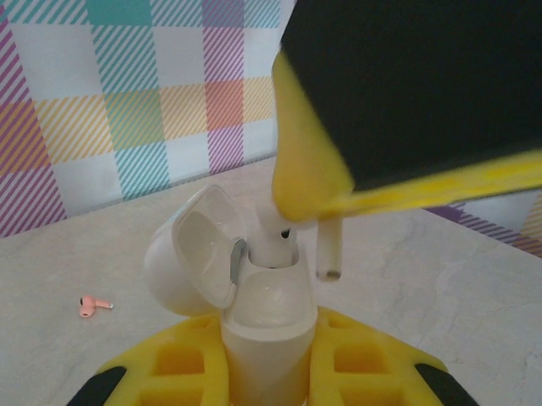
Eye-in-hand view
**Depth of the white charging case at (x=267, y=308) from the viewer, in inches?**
2.7 inches

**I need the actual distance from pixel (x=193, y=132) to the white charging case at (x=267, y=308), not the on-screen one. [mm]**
570 millimetres

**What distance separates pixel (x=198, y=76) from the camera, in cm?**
57.0 centimetres

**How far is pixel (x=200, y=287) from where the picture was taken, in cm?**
6.3 centimetres

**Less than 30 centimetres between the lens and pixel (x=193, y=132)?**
No

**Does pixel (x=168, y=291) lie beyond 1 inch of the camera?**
Yes

